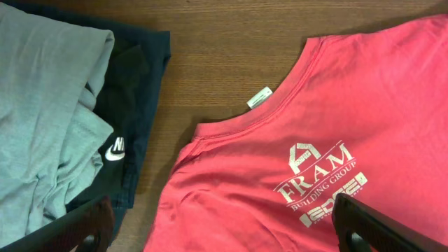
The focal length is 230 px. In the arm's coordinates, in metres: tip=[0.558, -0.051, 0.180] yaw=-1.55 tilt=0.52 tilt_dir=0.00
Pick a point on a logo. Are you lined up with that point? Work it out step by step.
Logo: pixel (113, 157)
Spot straight below the gripper: (221, 163)
Gap right in the image: about -0.114 m
Gap up in the image: about 0.009 m
Image right, in the arm's axes = (cos(yaw), sin(yaw)) = (cos(-1.55), sin(-1.55)) = (0.021, -1.000)
Image up, in the arm's axes = (-sin(yaw), cos(yaw)) = (1.000, 0.021)
Move = gap right * image right + gap up * image up = -0.114 * (0.021, -1.000) + 0.009 * (1.000, 0.021) = (0.007, 0.114) m
New position = tip + move = (0.558, -0.051) + (0.007, 0.114) = (0.565, 0.063) m
Distance to move = sqrt(0.007^2 + 0.114^2) = 0.114 m
Lined up (within 0.02 m)? 0.114 >= 0.02, so no
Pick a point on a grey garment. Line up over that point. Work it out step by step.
Grey garment: pixel (54, 52)
Spot straight below the gripper: (221, 163)
Gap right in the image: about -0.146 m
Gap up in the image: about 0.102 m
Image right, in the arm's axes = (cos(yaw), sin(yaw)) = (cos(-1.55), sin(-1.55)) = (0.021, -1.000)
Image up, in the arm's axes = (-sin(yaw), cos(yaw)) = (1.000, 0.021)
Move = gap right * image right + gap up * image up = -0.146 * (0.021, -1.000) + 0.102 * (1.000, 0.021) = (0.099, 0.148) m
New position = tip + move = (0.558, -0.051) + (0.099, 0.148) = (0.657, 0.097) m
Distance to move = sqrt(0.099^2 + 0.148^2) = 0.178 m
Already lined up (within 0.02 m)? 0.178 >= 0.02, so no
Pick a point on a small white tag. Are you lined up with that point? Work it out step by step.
Small white tag: pixel (260, 97)
Spot straight below the gripper: (221, 163)
Gap right in the image: about 0.048 m
Gap up in the image: about 0.081 m
Image right, in the arm's axes = (cos(yaw), sin(yaw)) = (cos(-1.55), sin(-1.55)) = (0.021, -1.000)
Image up, in the arm's axes = (-sin(yaw), cos(yaw)) = (1.000, 0.021)
Move = gap right * image right + gap up * image up = 0.048 * (0.021, -1.000) + 0.081 * (1.000, 0.021) = (0.082, -0.046) m
New position = tip + move = (0.558, -0.051) + (0.082, -0.046) = (0.640, -0.097) m
Distance to move = sqrt(0.082^2 + (-0.046)^2) = 0.094 m
Lined up (within 0.02 m)? 0.094 >= 0.02, so no
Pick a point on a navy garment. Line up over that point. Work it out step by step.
Navy garment: pixel (152, 40)
Spot straight below the gripper: (221, 163)
Gap right in the image: about -0.074 m
Gap up in the image: about 0.133 m
Image right, in the arm's axes = (cos(yaw), sin(yaw)) = (cos(-1.55), sin(-1.55)) = (0.021, -1.000)
Image up, in the arm's axes = (-sin(yaw), cos(yaw)) = (1.000, 0.021)
Move = gap right * image right + gap up * image up = -0.074 * (0.021, -1.000) + 0.133 * (1.000, 0.021) = (0.131, 0.077) m
New position = tip + move = (0.558, -0.051) + (0.131, 0.077) = (0.689, 0.026) m
Distance to move = sqrt(0.131^2 + 0.077^2) = 0.152 m
Already lined up (within 0.02 m)? 0.152 >= 0.02, so no
